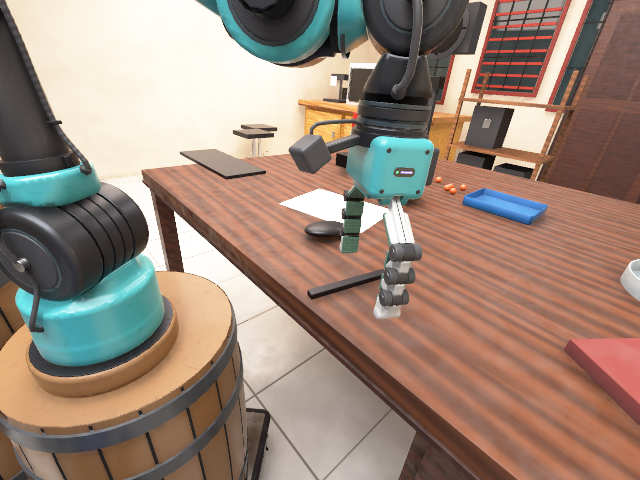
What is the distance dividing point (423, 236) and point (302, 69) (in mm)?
4653

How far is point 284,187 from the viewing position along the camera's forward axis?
1101 mm

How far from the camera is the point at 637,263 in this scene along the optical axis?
699mm

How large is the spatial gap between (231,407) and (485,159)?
295.4 cm

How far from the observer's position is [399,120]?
23.9cm

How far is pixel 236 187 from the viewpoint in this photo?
1064mm

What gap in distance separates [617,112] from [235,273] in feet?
14.88

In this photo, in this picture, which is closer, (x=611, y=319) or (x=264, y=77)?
(x=611, y=319)

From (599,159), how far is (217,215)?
471.2cm

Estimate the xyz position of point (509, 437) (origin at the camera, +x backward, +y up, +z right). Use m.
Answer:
(-0.346, -0.230, 0.220)

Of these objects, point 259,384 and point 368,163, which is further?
point 259,384

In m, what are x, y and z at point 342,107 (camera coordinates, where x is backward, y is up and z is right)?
(-4.074, 1.815, 0.308)

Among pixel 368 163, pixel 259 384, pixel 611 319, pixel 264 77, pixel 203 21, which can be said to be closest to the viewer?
pixel 368 163

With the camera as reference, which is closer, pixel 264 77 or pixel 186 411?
pixel 186 411

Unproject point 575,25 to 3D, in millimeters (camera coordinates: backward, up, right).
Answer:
(-3518, 2538, 3023)

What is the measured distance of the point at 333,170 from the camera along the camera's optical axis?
4.490ft

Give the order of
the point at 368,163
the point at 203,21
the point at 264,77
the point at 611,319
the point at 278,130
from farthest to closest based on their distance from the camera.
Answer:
the point at 278,130 → the point at 264,77 → the point at 203,21 → the point at 611,319 → the point at 368,163

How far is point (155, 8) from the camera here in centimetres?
316.2

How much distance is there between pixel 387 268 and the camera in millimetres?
258

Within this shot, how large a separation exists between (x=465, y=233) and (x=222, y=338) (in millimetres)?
696

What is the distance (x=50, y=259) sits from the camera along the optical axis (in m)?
0.34

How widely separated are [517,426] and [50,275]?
585 mm

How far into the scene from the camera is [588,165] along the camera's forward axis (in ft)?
12.14
